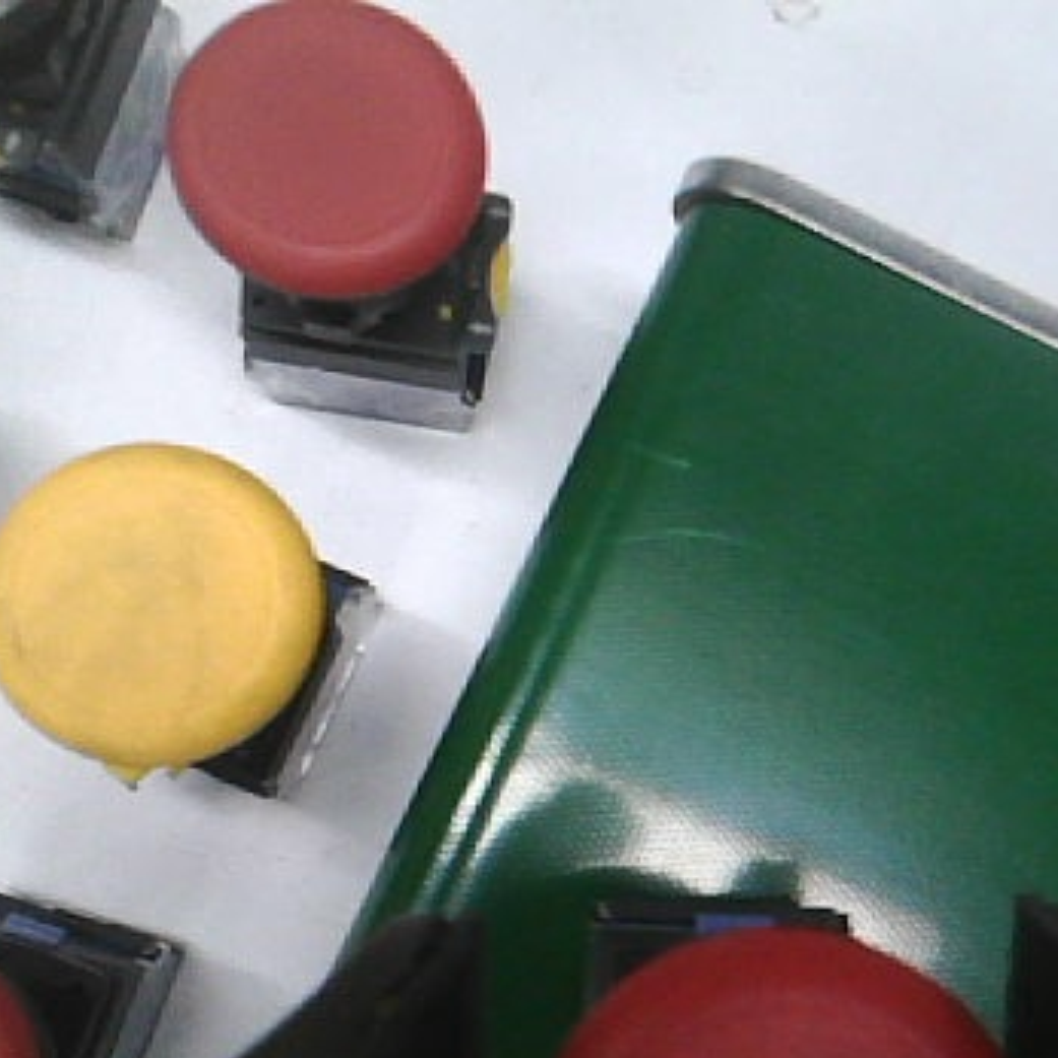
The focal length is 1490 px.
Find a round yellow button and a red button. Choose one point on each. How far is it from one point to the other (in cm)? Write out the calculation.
Round yellow button: pixel (153, 608), depth ~ 17.5 cm
Red button: pixel (324, 135), depth ~ 18.4 cm
Difference across the image ~ 6.1 cm
Depth difference = 18.4 - 17.5 = 0.9 cm
Straight-line distance = sqrt(difference across the image**2 + depth difference**2) = sqrt(6.1**2 + 0.9**2) = 6.2 cm
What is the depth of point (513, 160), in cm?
26.4
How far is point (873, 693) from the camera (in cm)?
19.1
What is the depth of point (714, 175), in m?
0.199
